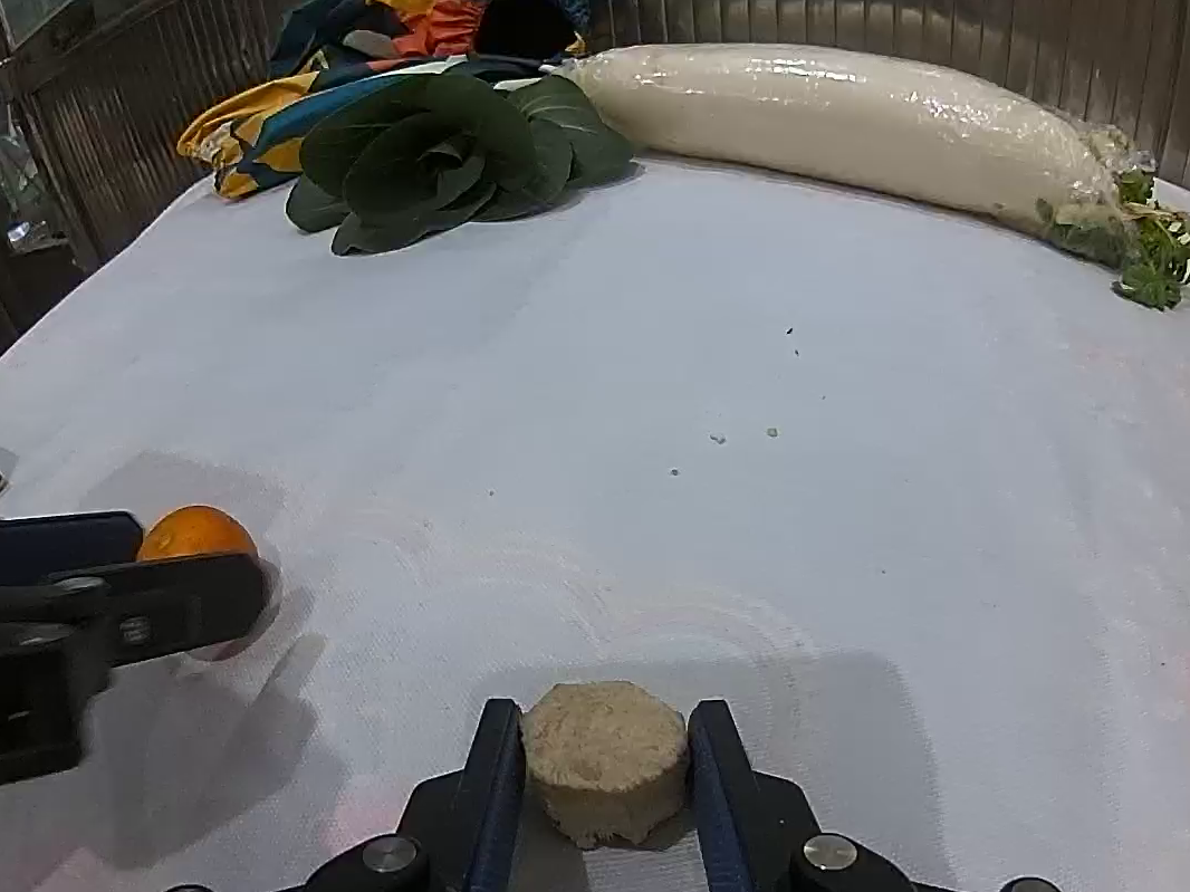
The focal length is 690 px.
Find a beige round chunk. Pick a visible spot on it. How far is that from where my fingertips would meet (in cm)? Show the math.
Where the fingertips would meet: pixel (597, 738), depth: about 12.9 cm
Beige round chunk: pixel (607, 763), depth: about 10.8 cm
Forward = object depth - fingertip depth = 10.8 - 12.9 = -2.1 cm
Right of the fingertips: about 0.1 cm
Down from the fingertips: about -0.2 cm
Total distance = sqrt(forward^2 + right^2 + down^2) = sqrt((-2.1)^2 + 0.1^2 + (-0.2)^2) = 2.1 cm
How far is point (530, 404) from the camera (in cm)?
19.9
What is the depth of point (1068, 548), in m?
0.144
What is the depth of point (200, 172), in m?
0.702
